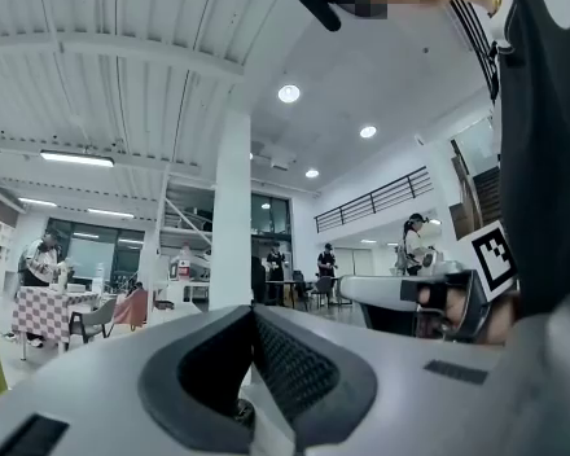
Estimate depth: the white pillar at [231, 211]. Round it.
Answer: 1.47 m.
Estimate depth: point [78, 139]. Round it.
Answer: 1.75 m.
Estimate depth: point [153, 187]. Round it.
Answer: 3.53 m.
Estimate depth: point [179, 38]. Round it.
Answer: 1.07 m.
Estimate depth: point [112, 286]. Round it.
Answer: 3.98 m.
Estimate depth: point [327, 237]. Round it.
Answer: 8.50 m.
